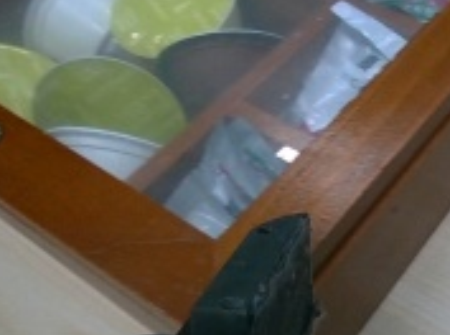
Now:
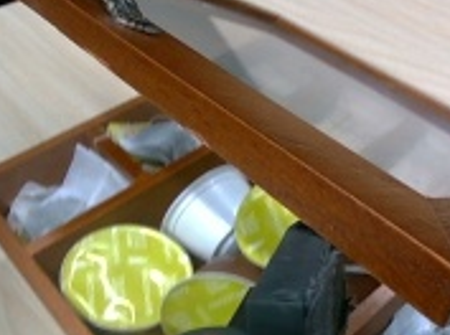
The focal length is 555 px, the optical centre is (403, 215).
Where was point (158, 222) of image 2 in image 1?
[22, 40]
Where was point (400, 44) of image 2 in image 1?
out of view
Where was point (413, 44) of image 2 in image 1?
out of view
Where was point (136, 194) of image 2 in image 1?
out of view
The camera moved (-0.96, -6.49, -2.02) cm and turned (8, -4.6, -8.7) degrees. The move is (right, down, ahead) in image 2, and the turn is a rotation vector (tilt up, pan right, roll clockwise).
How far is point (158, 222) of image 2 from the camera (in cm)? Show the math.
Same point in image 1: (22, 40)
Lens distortion: small
Without the rotation = (22, 40) rotated by (-8, 4.6, 8.7) degrees = (119, 81)
Shift in y = 81 − 222 = -141 px
Pixels from centre = 81 − 215 = -134 px
Depth = (focal length × move down − pixels from centre × move ahead) / shift = (555 × (-6.49) − (-134) × (-2.02)) / (-141) = (-3601.95 − 270.68) / (-141) = -3872.63 / (-141) = 27.5 cm
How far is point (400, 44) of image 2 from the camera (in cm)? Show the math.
Same point in image 1: out of view, so can't triangulate
Depth by eye ≈ 43.9 cm
